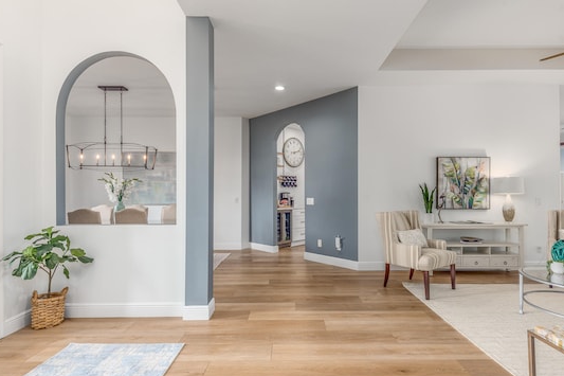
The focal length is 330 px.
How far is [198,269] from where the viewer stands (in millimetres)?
2964

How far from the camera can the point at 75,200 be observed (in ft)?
23.3

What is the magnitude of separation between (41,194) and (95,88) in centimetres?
305

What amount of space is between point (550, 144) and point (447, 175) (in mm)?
1606

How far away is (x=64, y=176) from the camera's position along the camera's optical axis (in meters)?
3.17

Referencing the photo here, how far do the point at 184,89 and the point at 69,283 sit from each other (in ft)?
6.79

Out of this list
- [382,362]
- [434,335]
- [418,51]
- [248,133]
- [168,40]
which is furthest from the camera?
[248,133]

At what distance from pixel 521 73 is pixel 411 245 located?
9.30 feet

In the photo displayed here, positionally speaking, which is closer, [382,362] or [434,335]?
[382,362]

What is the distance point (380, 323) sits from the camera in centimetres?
286

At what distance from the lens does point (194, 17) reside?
300 centimetres

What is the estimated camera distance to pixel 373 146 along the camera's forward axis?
16.2ft

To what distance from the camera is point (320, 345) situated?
245 cm

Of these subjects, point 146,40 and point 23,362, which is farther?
point 146,40

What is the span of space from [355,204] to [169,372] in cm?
349

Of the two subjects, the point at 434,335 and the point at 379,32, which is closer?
the point at 434,335

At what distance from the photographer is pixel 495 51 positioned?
14.1 ft

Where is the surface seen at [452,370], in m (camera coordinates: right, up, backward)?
(1.10, -1.17, -2.09)

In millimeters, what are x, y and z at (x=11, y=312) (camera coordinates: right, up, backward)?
(-2211, -1022, -2765)

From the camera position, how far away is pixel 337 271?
4846 millimetres

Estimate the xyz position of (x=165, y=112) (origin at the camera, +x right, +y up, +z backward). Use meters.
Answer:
(-2.35, 1.52, -6.81)

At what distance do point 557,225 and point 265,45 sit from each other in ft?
13.9

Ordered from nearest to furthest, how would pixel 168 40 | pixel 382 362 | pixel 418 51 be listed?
pixel 382 362
pixel 168 40
pixel 418 51
